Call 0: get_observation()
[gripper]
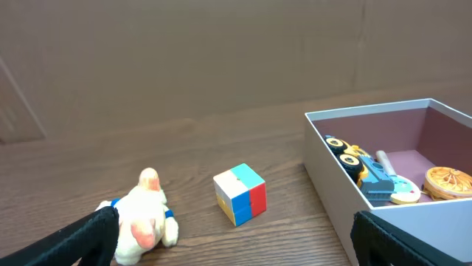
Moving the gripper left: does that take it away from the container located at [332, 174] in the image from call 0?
yes
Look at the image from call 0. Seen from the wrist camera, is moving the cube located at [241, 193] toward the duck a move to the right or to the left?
left
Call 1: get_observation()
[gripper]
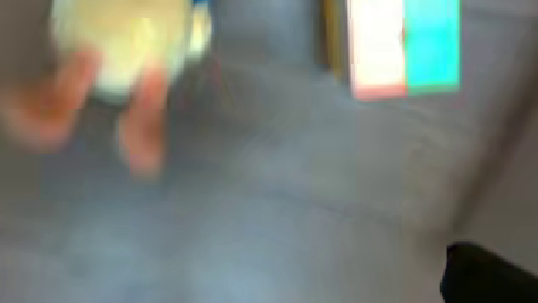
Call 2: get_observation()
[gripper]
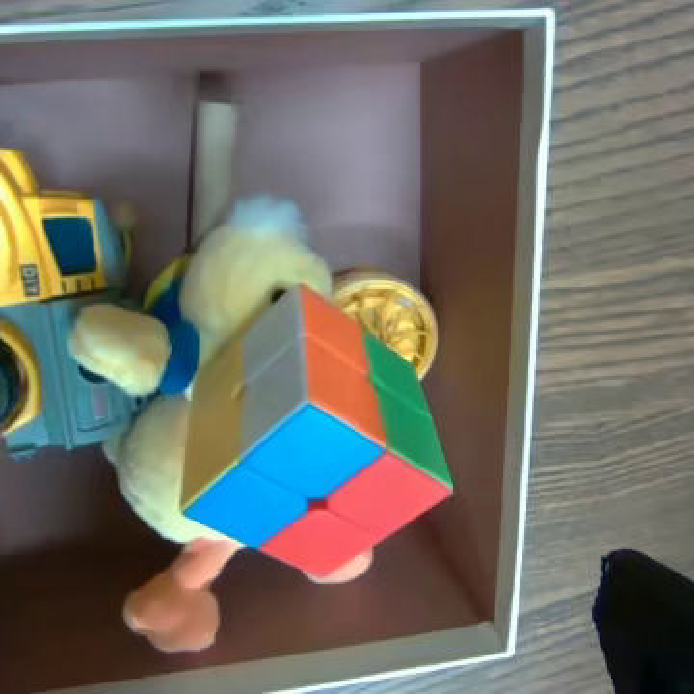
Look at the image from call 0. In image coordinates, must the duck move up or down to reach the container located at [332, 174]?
up
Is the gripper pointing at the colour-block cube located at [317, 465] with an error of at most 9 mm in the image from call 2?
no
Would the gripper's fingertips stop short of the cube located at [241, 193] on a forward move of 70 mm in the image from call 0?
yes
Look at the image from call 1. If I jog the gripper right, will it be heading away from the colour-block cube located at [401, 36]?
no
